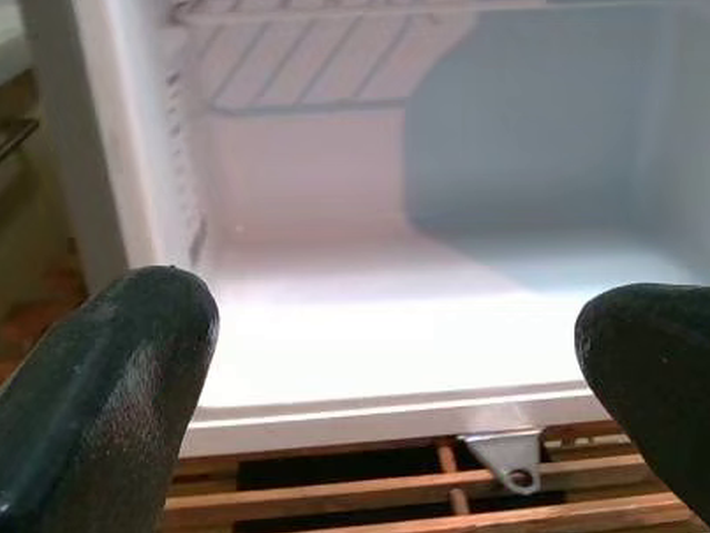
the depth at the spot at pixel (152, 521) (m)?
Roughly 0.084m.
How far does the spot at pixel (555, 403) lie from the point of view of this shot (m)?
Roughly 0.398m.
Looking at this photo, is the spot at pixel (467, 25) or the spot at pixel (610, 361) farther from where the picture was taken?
The spot at pixel (467, 25).
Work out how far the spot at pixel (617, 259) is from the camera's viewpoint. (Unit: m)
Roughly 0.500m.
